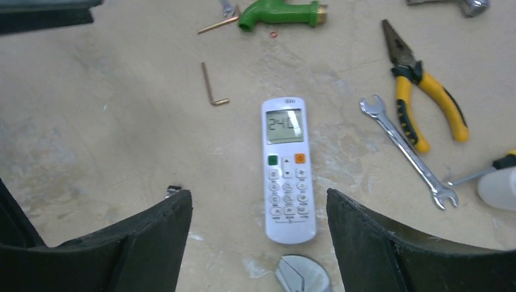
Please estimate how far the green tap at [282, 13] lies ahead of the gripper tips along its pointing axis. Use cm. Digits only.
24.7
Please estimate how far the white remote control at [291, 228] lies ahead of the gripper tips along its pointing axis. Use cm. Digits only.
2.9
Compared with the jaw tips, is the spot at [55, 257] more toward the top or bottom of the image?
Bottom
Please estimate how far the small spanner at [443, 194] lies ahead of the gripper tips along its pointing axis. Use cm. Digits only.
5.6
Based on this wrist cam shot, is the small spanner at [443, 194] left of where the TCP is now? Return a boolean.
False
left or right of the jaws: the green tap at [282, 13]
right
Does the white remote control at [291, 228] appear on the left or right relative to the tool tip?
right
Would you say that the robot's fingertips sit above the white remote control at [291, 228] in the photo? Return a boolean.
True
